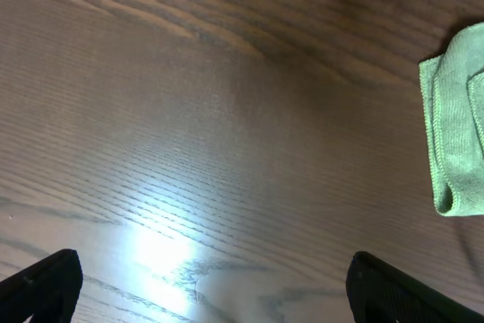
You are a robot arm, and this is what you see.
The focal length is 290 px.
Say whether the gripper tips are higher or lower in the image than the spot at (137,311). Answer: Higher
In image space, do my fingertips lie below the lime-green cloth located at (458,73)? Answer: Yes
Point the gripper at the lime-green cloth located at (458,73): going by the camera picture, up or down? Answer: Up
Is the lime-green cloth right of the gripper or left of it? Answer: Right
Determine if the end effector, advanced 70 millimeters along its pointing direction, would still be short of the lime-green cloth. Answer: Yes
